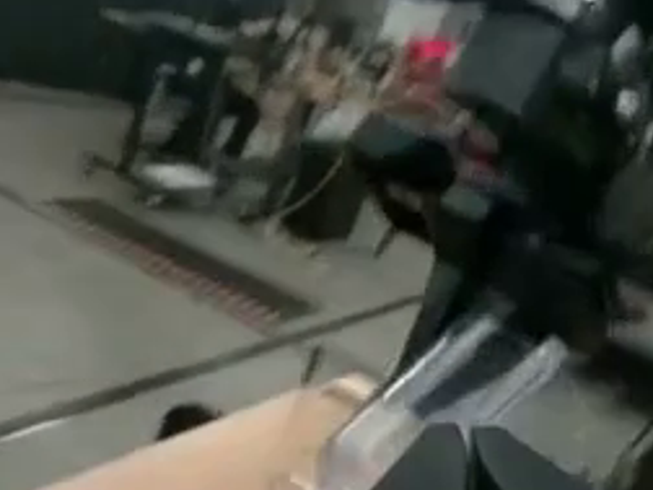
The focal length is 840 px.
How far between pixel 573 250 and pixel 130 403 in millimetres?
2088

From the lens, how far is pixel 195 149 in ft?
14.746

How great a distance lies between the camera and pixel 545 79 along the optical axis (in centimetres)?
25.9

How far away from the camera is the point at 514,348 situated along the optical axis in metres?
0.294

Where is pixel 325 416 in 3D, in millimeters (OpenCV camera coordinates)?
(0, 118, 569)

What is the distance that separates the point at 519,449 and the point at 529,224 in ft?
0.700

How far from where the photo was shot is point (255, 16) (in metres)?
4.709

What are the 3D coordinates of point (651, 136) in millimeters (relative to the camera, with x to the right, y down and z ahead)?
(112, -37, 284)

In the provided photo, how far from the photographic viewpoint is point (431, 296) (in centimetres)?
30.8

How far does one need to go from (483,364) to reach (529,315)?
0.024 m

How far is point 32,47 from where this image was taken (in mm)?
4683

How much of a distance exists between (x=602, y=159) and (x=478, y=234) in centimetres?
5.1

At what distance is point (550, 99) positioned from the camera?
262 millimetres

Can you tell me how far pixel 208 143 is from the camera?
448.8 centimetres

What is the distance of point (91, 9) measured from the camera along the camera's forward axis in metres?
4.716

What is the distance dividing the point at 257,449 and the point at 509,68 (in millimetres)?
317

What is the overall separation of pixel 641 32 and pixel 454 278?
0.346 feet

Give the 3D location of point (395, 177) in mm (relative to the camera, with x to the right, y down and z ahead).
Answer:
(29, -27, 343)
